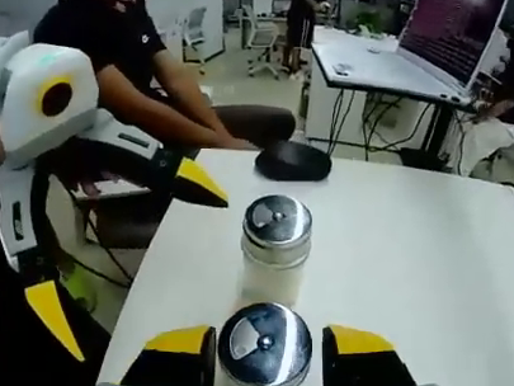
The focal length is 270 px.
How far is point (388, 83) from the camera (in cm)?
34.9
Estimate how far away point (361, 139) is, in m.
1.92
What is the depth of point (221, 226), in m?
0.28
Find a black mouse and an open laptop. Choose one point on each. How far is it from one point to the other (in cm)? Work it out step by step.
Black mouse: pixel (291, 161), depth ≈ 34.4 cm
Open laptop: pixel (449, 32), depth ≈ 34.8 cm
Gap across the image ≈ 43.8 cm
Depth gap = 34.8 - 34.4 = 0.4 cm
Straight-line distance = √(gap across the image² + depth gap²) = √(43.8² + 0.4²) = 43.8 cm
